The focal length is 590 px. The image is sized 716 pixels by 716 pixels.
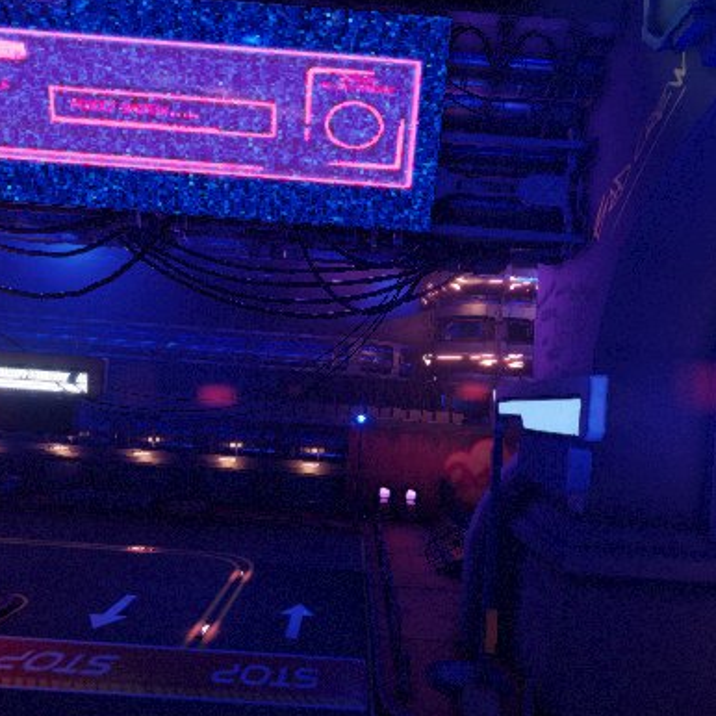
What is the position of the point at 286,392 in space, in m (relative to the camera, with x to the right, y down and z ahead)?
(-4.51, 2.30, 37.51)

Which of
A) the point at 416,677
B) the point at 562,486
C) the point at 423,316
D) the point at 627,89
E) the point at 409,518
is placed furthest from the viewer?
the point at 423,316

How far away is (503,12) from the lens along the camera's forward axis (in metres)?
13.0

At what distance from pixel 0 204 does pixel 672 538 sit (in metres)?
17.4

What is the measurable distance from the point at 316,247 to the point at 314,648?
1101cm

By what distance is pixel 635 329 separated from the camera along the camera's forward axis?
12.9m

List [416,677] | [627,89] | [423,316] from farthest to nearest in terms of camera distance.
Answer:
1. [423,316]
2. [416,677]
3. [627,89]

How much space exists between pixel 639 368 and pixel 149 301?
41800mm

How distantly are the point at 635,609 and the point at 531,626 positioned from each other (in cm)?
296

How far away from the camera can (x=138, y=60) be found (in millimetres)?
13115

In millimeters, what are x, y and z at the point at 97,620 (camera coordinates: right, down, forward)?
(-7669, 7776, 17087)

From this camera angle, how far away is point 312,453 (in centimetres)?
3616

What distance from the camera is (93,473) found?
36.1m

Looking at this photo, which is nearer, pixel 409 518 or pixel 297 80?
pixel 297 80

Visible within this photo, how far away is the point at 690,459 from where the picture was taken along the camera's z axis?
12830 millimetres

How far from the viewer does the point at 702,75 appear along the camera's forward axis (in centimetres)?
976

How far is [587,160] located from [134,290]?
4158 centimetres

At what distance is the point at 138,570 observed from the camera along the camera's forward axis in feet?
73.0

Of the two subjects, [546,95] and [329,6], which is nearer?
[329,6]

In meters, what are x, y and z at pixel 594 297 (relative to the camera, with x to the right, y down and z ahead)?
(5.29, -1.30, 13.33)

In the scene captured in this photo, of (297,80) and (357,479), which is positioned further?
(357,479)

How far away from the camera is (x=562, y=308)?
15354mm

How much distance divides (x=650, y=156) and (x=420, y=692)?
492 inches
